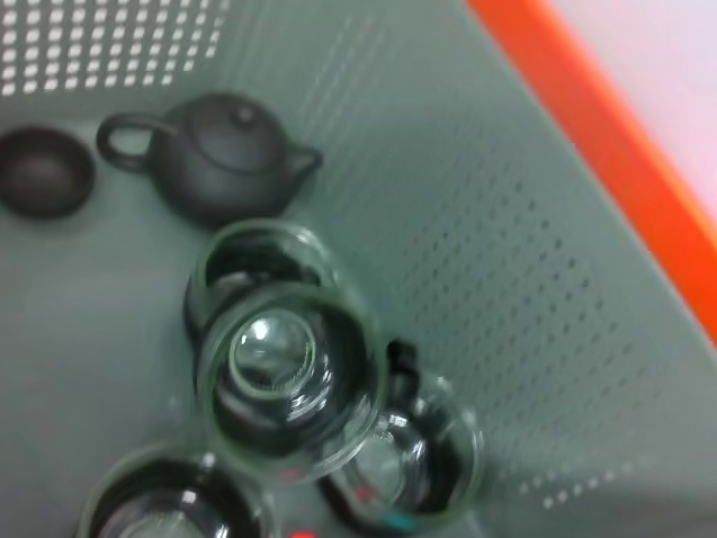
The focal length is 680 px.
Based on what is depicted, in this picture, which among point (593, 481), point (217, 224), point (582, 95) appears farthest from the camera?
point (217, 224)

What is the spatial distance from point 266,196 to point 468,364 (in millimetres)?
138

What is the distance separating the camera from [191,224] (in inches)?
14.79

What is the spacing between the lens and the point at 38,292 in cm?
32.8

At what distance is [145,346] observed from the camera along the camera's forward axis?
338mm

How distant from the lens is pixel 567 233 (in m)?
0.282

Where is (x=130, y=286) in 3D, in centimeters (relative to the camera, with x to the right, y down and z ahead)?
(-11.6, 0.9, 34.9)

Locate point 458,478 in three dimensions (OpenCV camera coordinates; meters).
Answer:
(0.050, 0.105, 0.341)

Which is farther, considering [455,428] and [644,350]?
[455,428]

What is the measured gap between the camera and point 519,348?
321 mm

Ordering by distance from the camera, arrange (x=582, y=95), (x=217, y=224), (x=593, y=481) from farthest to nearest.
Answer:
(x=217, y=224), (x=593, y=481), (x=582, y=95)

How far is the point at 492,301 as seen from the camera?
1.066 ft

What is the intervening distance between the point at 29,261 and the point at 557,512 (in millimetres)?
282

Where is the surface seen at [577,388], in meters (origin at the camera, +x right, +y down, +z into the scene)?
(0.097, 0.053, 0.302)

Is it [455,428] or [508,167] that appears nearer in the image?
[508,167]

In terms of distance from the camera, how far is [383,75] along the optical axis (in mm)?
333

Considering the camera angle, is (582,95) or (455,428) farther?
(455,428)

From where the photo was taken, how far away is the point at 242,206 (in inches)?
14.08

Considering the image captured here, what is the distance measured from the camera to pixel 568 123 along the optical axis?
0.266 m

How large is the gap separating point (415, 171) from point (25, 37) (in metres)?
0.185

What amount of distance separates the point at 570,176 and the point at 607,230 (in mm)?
26

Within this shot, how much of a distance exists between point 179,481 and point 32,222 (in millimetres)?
152

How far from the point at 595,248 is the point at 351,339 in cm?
10.7
